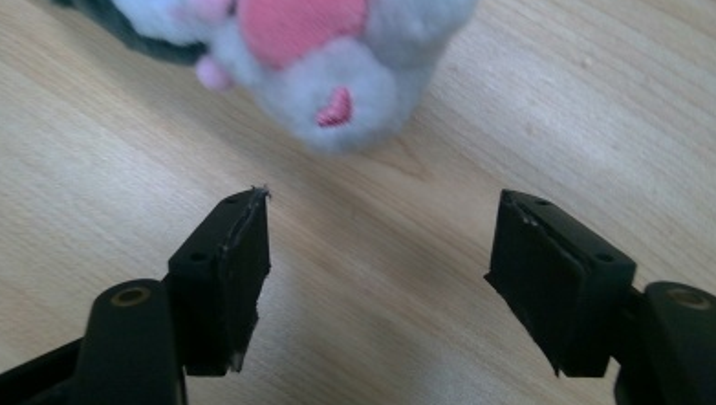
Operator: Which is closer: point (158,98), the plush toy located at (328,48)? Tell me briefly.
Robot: That would be the plush toy located at (328,48).
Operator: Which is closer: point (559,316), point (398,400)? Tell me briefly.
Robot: That would be point (559,316).
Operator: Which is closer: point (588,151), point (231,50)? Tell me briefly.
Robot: That would be point (231,50).
